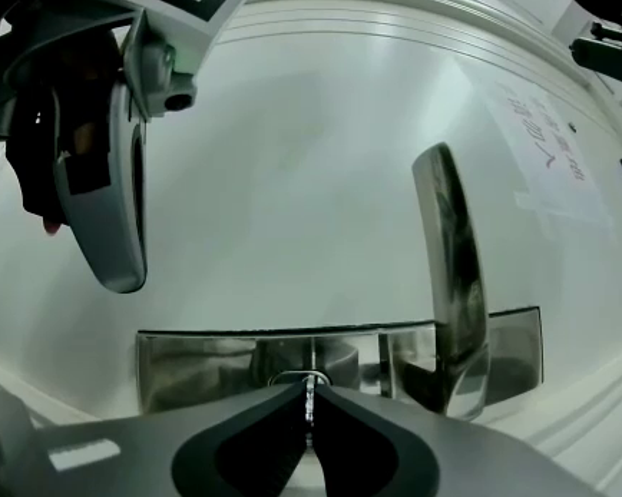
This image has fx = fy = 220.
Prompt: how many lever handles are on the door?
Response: there's one lever handle.

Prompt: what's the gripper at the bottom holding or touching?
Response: it's got a small, thin shiny metal piece between its fingertips, which looks like a key.

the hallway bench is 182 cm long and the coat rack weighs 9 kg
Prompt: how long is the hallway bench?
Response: 182 cm

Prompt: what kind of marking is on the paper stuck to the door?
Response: reddish handwritten characters

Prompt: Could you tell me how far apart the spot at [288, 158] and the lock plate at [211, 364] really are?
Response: About 17.3 cm.

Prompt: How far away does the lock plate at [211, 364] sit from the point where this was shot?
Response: It's about 12.4 cm away.

